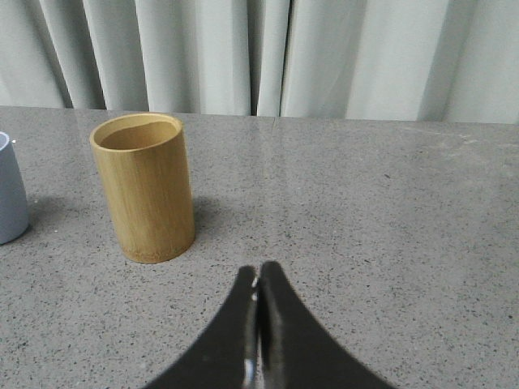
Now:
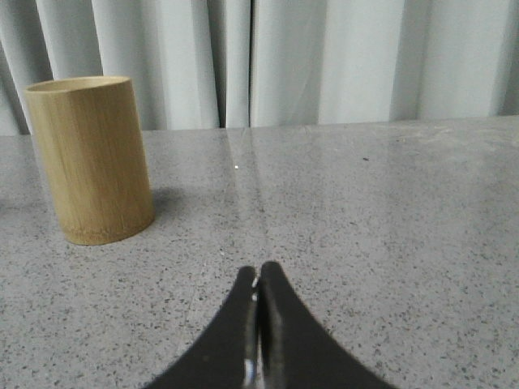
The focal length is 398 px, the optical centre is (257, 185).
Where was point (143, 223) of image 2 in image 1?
[186, 244]
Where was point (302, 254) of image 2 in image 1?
[320, 294]
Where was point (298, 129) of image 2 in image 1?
[327, 125]
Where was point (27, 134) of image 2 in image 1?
[71, 107]
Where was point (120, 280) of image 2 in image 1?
[171, 307]
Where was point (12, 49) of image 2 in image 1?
[56, 27]
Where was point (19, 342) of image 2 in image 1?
[99, 363]
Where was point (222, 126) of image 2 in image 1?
[253, 113]
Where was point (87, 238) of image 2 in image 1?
[142, 258]
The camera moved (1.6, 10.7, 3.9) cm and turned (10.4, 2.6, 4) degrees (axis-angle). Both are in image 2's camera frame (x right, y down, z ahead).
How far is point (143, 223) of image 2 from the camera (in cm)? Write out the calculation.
Same point in image 1: (186, 244)
Lens distortion: small
Corrected for the turn = (186, 244) rotated by (-10.4, -2.6, -4) degrees = (171, 327)
Disparity in y = 327 - 223 = 104 px
Pixels from centre = 327 - 185 = 142 px
Depth = (focal length · move down - pixels from centre · move ahead) / disparity = (398 · 10.7 - 142 · 3.9) / 104 = (4258.6 - 553.8) / 104 = 3704.8 / 104 = 35.6 cm
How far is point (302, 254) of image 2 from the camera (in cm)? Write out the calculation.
Same point in image 1: (320, 294)
Lens distortion: small
Corrected for the turn = (320, 294) rotated by (-10.4, -2.6, -4) degrees = (316, 371)
Disparity in y = 371 - 254 = 117 px
Pixels from centre = 371 - 185 = 186 px
Depth = (focal length · move down - pixels from centre · move ahead) / disparity = (398 · 10.7 - 186 · 3.9) / 117 = (4258.6 - 725.4) / 117 = 3533.2 / 117 = 30.2 cm
